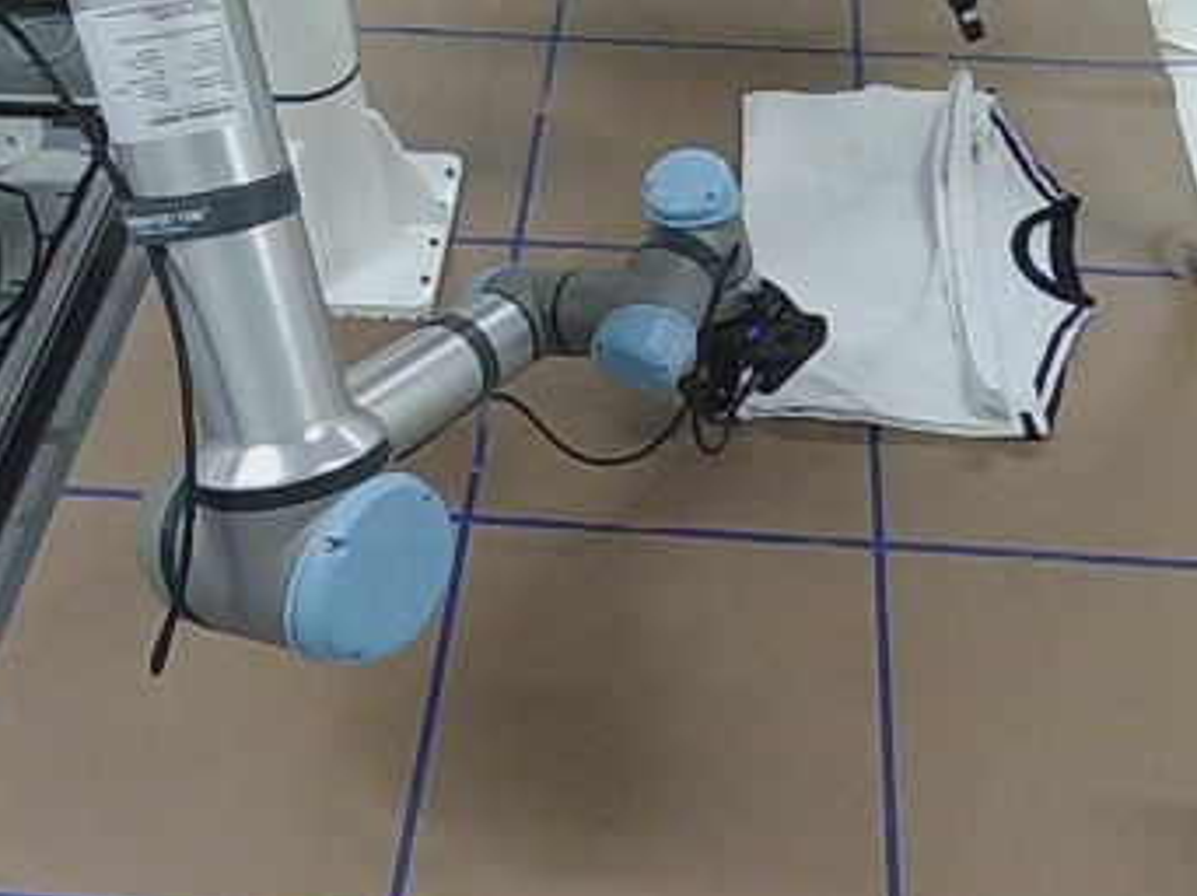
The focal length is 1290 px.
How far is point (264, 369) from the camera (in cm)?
69.8
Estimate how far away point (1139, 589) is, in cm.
121.8
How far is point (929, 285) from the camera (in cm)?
143.6
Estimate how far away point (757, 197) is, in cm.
150.7
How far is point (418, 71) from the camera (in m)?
1.671
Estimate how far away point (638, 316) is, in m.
1.019
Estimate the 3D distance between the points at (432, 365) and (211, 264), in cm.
33.2
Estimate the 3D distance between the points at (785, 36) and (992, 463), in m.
0.755
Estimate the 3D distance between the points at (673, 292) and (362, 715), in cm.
45.5
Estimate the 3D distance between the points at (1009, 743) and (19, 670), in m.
0.877
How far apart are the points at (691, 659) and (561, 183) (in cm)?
68.1
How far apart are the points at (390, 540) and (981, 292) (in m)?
0.910
